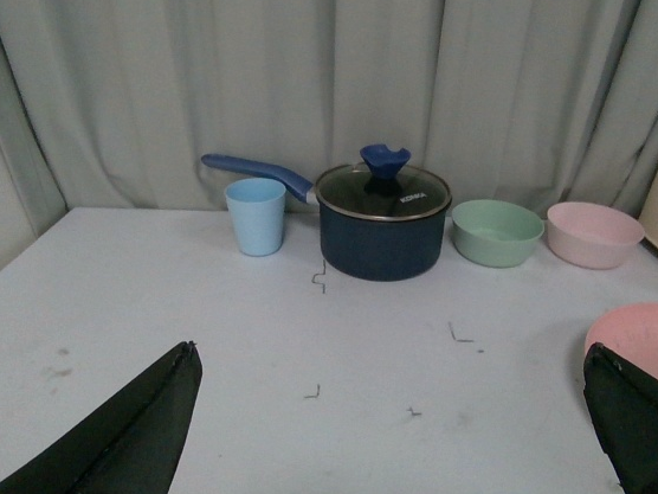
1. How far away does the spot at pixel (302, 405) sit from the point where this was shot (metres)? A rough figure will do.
around 0.42 m
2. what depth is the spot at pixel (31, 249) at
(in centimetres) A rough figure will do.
around 64 cm
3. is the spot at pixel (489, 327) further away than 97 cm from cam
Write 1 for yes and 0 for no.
0
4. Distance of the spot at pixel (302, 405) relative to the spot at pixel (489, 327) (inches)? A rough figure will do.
around 9 in
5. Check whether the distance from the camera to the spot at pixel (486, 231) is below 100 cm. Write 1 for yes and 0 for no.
1
